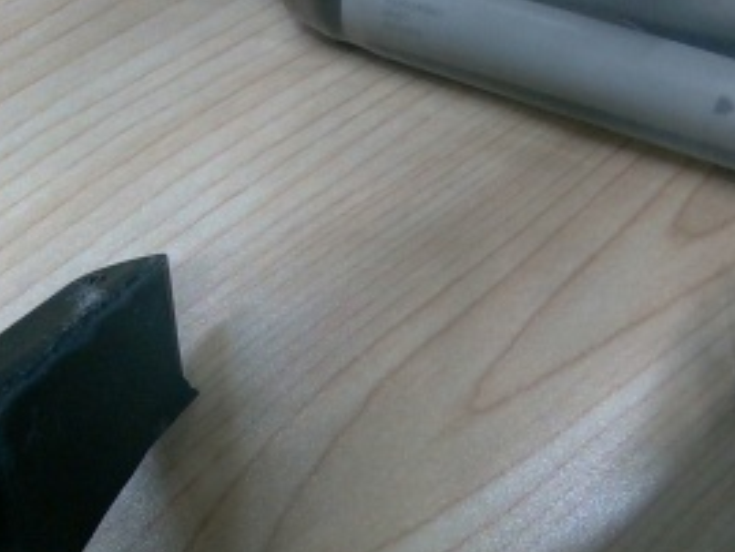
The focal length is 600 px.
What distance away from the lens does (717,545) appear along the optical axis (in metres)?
0.085

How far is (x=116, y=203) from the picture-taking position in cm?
11.5

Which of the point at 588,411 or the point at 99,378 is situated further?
the point at 588,411

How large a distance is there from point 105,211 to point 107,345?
1.99 inches

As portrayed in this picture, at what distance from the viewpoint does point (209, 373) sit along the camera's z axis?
0.101 meters

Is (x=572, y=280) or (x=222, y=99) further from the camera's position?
(x=222, y=99)

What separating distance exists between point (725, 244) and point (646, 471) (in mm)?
45

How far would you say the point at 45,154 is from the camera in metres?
0.120

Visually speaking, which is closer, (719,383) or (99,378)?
(99,378)

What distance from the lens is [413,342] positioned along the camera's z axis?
0.101 m

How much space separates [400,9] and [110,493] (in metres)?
0.092

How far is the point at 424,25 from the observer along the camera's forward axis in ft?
0.358

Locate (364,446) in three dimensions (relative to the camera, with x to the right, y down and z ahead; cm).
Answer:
(0.0, 2.7, 9.4)

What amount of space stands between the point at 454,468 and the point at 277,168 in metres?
0.064

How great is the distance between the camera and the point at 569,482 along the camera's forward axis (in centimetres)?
9.0

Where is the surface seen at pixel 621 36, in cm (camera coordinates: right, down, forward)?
(4.5, -4.2, 10.0)

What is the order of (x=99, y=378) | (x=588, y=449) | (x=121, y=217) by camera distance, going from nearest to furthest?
(x=99, y=378) → (x=588, y=449) → (x=121, y=217)

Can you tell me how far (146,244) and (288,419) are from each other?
1.67 inches

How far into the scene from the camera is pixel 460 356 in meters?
0.099

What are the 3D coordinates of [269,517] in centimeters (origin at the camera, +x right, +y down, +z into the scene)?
(-1.5, 3.6, 9.1)

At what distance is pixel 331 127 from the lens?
11.9cm

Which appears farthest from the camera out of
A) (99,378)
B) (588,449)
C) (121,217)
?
(121,217)

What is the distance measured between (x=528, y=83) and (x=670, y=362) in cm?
5.6
